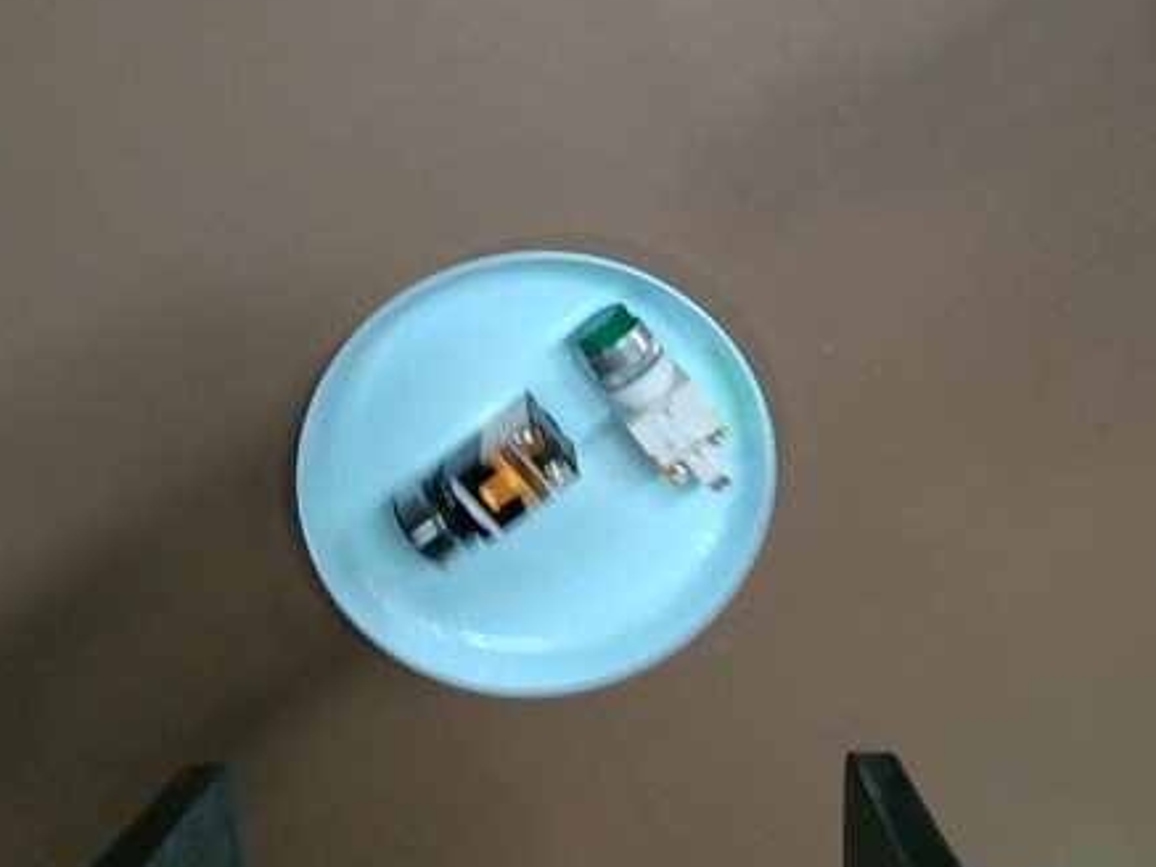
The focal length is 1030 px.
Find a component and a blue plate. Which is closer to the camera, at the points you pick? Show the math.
Component: at (667, 413), depth ≈ 37.8 cm
Blue plate: at (620, 566), depth ≈ 43.2 cm
Comparison: 37.8 < 43.2
Closer to the camera: component
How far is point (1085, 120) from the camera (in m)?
0.406
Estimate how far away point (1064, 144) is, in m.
0.407
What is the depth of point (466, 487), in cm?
38.0
